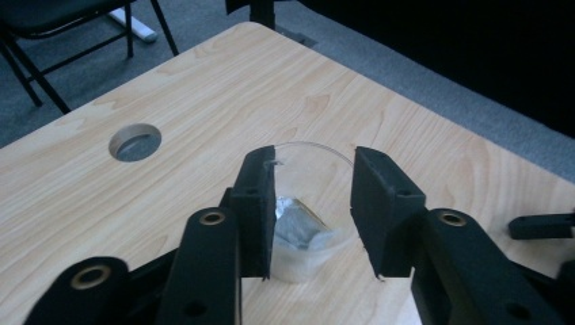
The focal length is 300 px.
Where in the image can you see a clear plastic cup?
(312, 178)

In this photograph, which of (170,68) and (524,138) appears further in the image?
(524,138)

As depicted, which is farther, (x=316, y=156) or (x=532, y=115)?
(x=532, y=115)

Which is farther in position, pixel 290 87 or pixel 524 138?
pixel 524 138

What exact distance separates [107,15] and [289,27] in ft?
3.123

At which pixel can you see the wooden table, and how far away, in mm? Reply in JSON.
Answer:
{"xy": [205, 88], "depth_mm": 345}

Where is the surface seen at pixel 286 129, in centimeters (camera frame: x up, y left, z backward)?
(3.6, 0.1, -31.3)

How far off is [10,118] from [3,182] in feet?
3.740

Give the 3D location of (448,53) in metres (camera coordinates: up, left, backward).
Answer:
(0.419, -0.614, -1.119)

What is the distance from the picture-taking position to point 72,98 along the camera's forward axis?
1161mm

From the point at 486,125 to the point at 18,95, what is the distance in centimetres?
186.0

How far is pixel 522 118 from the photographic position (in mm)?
1205

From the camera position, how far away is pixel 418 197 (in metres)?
0.075

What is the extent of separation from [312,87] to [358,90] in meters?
0.056

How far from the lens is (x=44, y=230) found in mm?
235

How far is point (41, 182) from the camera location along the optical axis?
0.262 metres

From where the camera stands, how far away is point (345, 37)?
150.6cm

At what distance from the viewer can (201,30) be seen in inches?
58.01

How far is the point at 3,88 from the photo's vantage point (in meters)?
1.166
